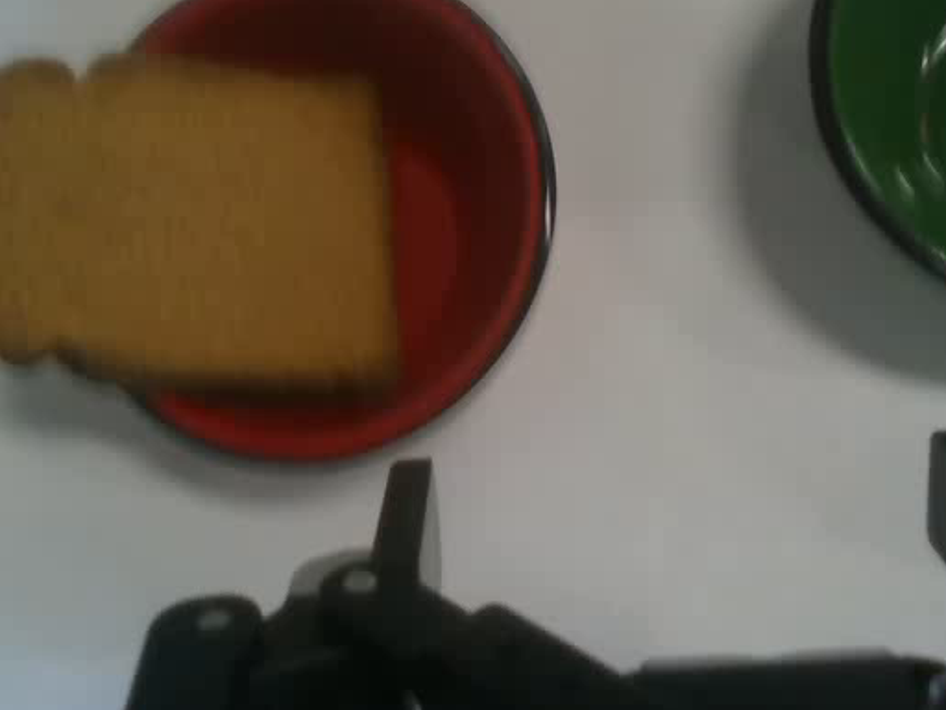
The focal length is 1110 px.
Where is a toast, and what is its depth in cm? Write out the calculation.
Position in the image: (165, 220)
Opposite edges: (169, 384), (175, 59)
Apparent span = sqrt((175 - 169)^2 + (384 - 59)^2) = 325 px
True span ≈ 10.3 cm
Distance from the camera = focal length * true span / apparent span = 1110 * 10.3 / 325 = 35.2 cm
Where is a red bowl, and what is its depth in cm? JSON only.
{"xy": [464, 124], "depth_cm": 37.5}
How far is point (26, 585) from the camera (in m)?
0.393
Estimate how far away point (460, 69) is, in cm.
36.1
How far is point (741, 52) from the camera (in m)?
0.383
